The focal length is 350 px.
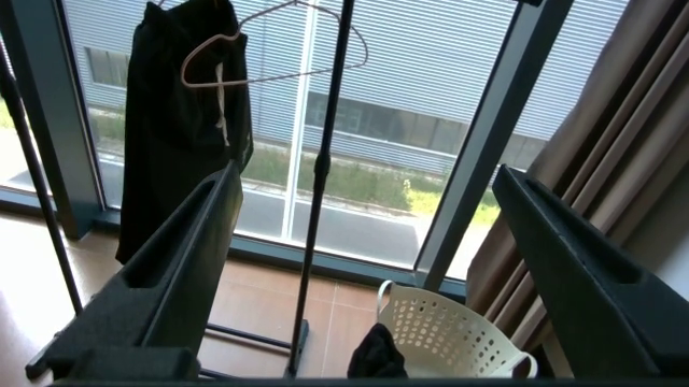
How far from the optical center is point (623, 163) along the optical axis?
35.11 inches

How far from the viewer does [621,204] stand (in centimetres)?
87.7

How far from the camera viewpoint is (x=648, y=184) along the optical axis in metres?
0.846

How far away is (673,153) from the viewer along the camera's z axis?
2.646 feet

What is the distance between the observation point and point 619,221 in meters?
0.906

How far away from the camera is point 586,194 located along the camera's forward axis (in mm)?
964

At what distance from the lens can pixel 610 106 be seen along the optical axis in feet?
2.991
